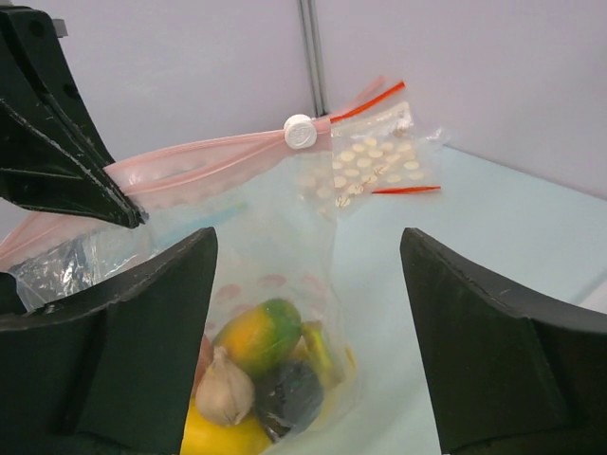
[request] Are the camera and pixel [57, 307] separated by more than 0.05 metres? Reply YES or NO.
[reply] YES
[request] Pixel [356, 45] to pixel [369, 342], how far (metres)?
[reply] 0.624 metres
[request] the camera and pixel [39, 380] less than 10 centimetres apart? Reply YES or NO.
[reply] YES
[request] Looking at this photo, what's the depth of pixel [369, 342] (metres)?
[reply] 0.480 metres
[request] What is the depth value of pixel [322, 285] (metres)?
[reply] 0.566 metres
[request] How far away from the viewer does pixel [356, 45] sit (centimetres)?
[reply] 79.1 centimetres
